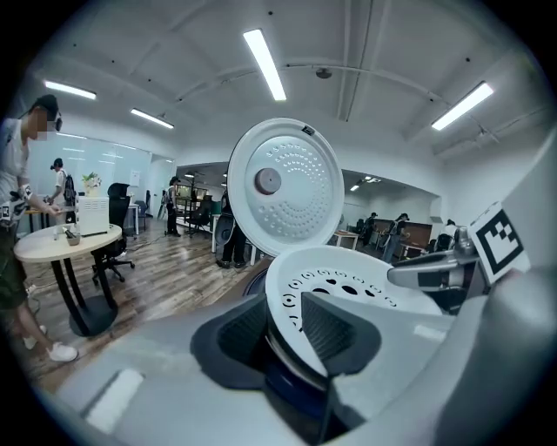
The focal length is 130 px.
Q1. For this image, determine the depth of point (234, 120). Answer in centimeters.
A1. The depth is 292.7 cm.

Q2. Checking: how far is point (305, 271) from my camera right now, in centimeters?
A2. 15.7 cm, roughly.

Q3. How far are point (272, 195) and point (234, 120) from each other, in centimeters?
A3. That's roughly 421.6 cm.

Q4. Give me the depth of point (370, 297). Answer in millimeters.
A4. It's about 151 mm away.

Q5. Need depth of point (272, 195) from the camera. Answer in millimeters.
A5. That's 217 mm.

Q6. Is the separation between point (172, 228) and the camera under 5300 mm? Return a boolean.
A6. True

